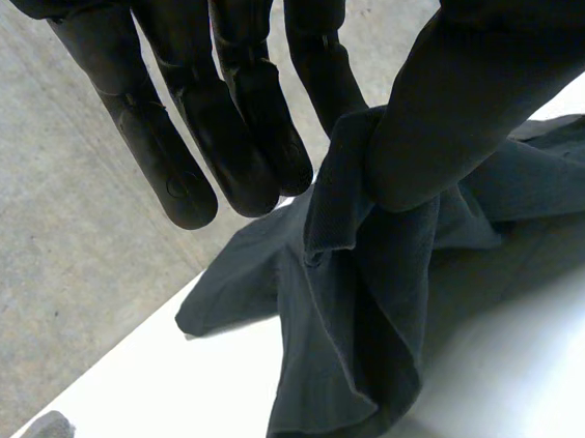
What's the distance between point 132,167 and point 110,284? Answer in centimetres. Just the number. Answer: 19.4
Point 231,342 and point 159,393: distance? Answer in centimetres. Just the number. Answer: 9.4
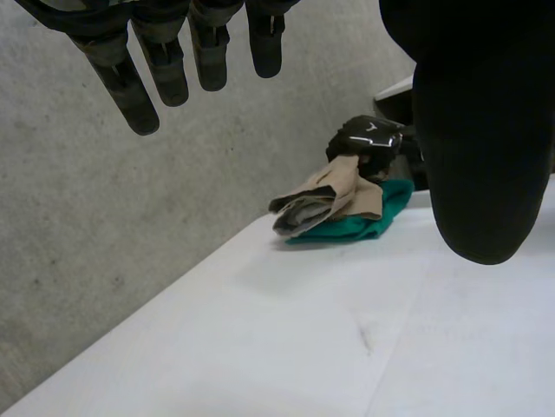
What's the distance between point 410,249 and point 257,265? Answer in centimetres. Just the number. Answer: 29.0
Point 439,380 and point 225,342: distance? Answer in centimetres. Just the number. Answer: 27.3
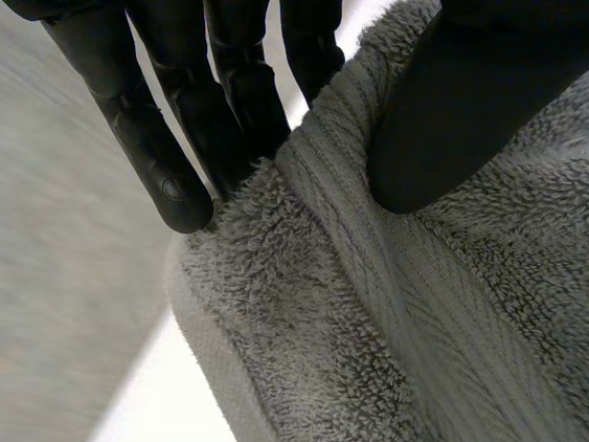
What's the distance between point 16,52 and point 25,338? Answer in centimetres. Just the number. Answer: 35.4
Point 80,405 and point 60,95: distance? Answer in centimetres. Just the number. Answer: 41.0
